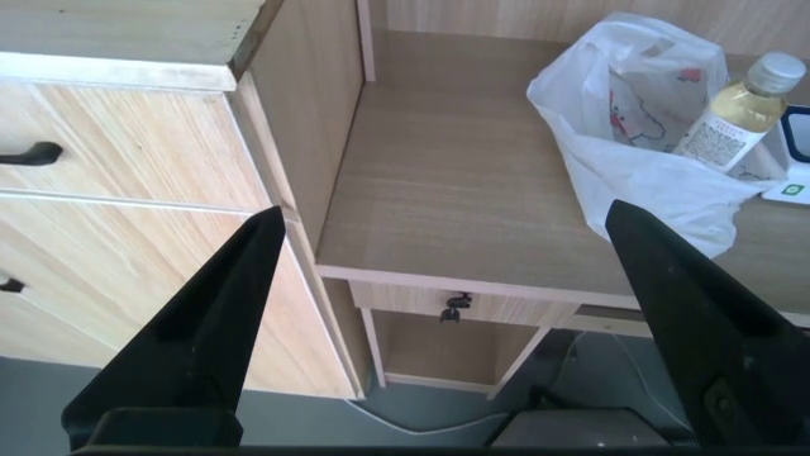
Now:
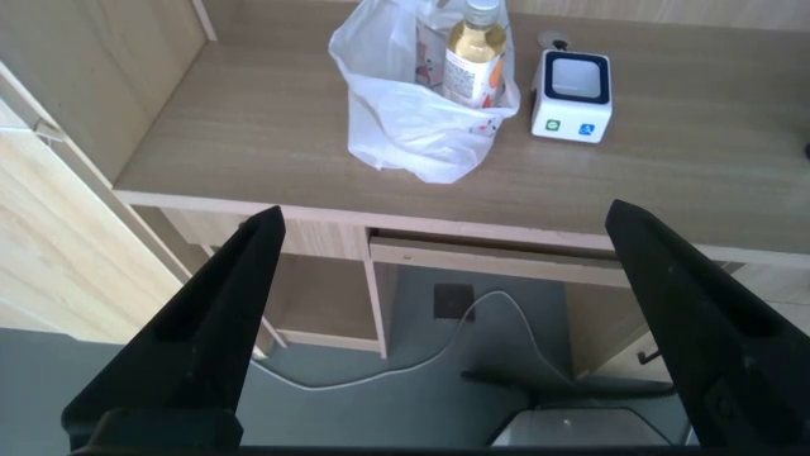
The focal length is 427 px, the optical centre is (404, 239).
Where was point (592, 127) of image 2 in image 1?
out of view
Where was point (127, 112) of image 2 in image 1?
[325, 175]
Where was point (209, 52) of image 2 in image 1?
[370, 95]
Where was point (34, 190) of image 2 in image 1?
hidden
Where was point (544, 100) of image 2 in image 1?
[792, 164]
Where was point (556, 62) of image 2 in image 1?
[790, 118]
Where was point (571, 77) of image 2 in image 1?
out of view
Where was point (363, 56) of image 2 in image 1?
[558, 105]
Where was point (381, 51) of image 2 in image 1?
[575, 100]
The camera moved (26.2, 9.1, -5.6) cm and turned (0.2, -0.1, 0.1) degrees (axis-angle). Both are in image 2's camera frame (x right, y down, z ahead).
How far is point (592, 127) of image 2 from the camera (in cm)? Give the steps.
Match in image 1: out of view, so can't triangulate
Depth ≈ 54.2 cm
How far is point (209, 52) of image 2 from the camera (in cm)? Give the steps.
Match in image 1: (370, 95)
Lens distortion: small
Corrected for the turn = (370, 95) rotated by (-0.2, 0.1, -0.1) degrees = (371, 97)
Parallax in x = 371 - 209 = 162 px
Pixels from centre = 371 - 404 = -33 px
Depth = (focal length * move right - pixels from centre * move ahead) / parallax = (427 * 26.2 - (-33) * (-5.6)) / 162 = (11187.4 - 184.8) / 162 = 11002.6 / 162 = 67.9 cm
